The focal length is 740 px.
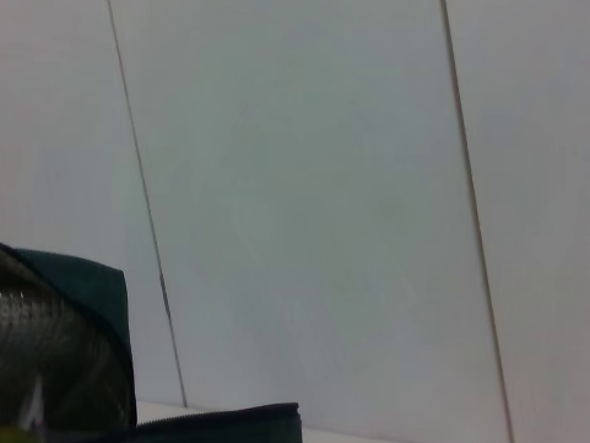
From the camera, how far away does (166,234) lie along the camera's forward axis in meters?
0.770

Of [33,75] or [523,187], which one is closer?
[523,187]

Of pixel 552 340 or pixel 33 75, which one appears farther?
pixel 33 75

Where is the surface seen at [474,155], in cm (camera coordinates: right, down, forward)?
(13.0, -4.8, 54.4)

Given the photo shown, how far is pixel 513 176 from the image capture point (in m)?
0.528

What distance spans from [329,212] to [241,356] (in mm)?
188

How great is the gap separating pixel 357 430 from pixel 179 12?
417mm

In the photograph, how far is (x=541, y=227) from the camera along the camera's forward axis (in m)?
0.522

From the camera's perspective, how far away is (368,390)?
0.640m

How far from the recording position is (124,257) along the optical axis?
2.684ft

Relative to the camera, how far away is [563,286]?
0.519 m

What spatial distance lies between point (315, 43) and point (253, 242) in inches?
7.64

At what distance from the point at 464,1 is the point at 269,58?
0.184 meters

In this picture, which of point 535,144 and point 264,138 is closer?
point 535,144

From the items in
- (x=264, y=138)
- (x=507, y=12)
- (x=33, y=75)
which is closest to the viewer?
(x=507, y=12)

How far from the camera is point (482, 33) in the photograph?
1.718 ft

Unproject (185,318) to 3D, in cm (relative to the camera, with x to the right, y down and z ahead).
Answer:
(-11.3, 10.1, 77.1)

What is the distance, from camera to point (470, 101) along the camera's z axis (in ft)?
1.766

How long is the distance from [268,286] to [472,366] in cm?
20.5

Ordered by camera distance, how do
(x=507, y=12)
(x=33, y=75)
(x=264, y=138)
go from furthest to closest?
(x=33, y=75) > (x=264, y=138) > (x=507, y=12)

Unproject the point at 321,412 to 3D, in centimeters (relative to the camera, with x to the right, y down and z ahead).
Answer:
(2.4, 17.3, 67.7)

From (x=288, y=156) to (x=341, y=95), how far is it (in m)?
0.077

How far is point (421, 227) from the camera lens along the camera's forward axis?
58.1 cm
